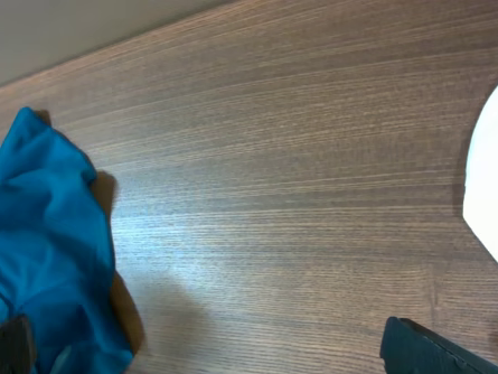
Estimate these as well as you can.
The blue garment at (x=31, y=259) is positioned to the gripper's left.
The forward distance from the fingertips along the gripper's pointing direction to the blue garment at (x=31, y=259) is 27 cm.
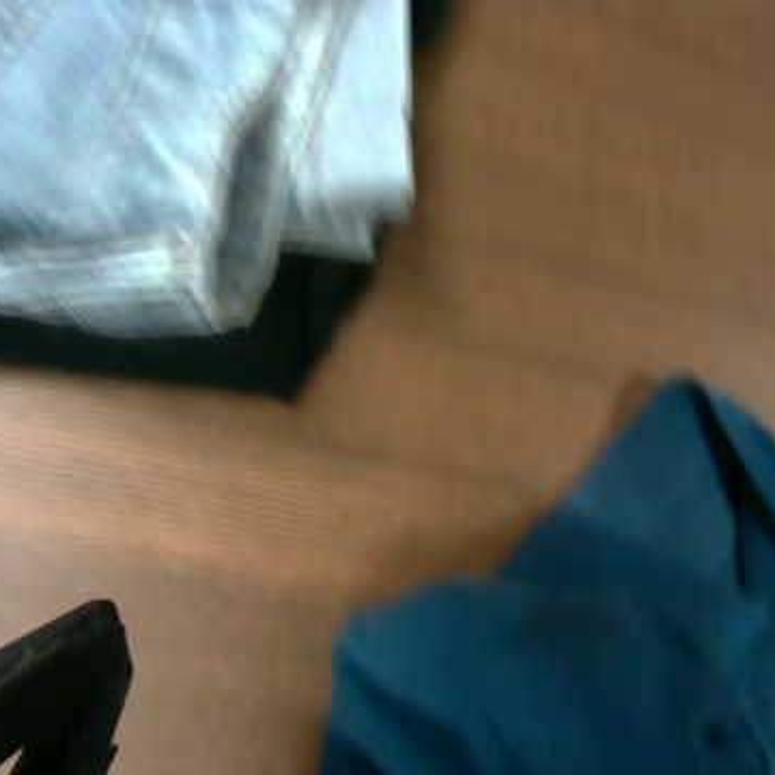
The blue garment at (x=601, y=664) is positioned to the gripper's right.
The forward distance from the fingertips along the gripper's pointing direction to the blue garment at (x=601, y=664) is 12 cm.
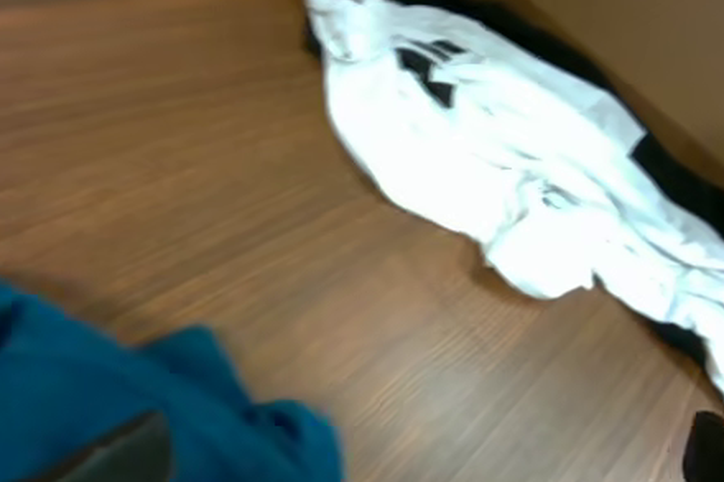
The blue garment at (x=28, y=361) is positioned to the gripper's left.
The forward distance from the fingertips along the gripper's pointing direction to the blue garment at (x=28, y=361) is 7 cm.
